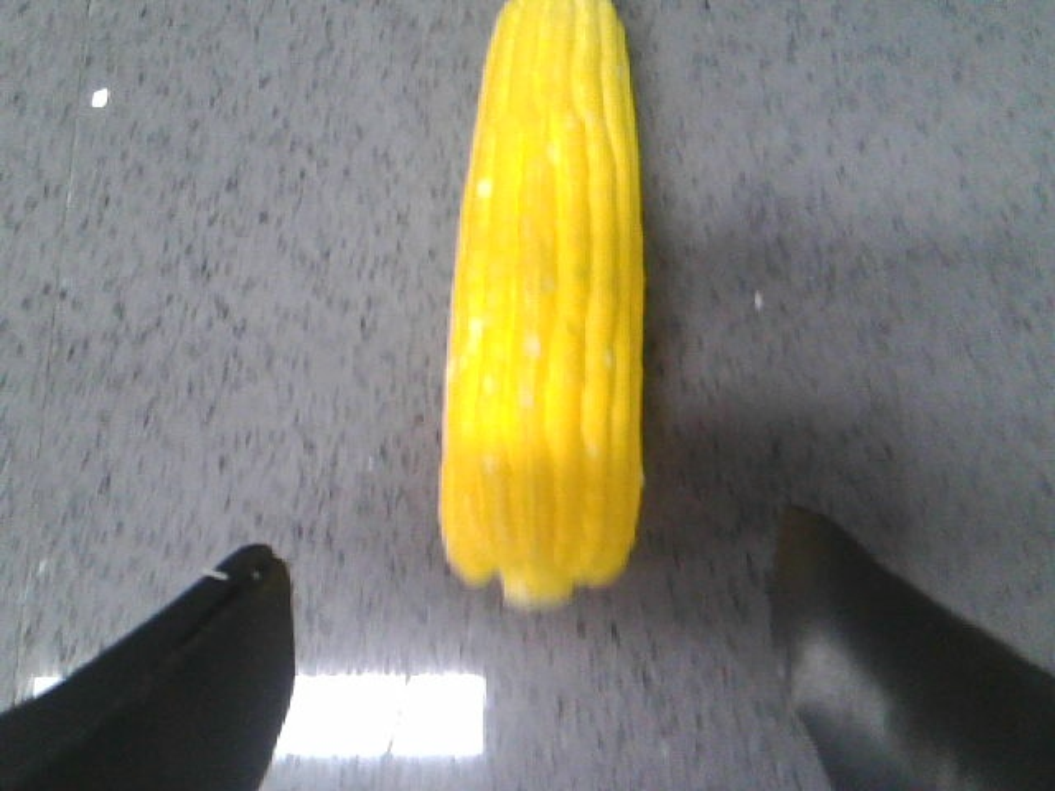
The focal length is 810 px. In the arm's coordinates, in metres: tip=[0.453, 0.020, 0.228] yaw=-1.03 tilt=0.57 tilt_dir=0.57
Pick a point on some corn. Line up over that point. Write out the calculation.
Corn: pixel (539, 477)
Spot straight below the gripper: (547, 581)
Offset right in the picture ~ -0.001 m
Offset up in the picture ~ 0.024 m
Picture right, in the arm's axes = (cos(yaw), sin(yaw)) = (cos(-1.03), sin(-1.03)) = (0.515, -0.857)
Picture up, in the arm's axes = (-sin(yaw), cos(yaw)) = (0.857, 0.515)
Move = offset right * picture right + offset up * picture up = -0.001 * (0.515, -0.857) + 0.024 * (0.857, 0.515) = (0.020, 0.013) m
Target = tip + move = (0.453, 0.020) + (0.020, 0.013) = (0.473, 0.033) m
Distance to move = sqrt(0.020**2 + 0.013**2) = 0.024 m
Lined up already (within 0.02 m)? 0.024 >= 0.02, so no
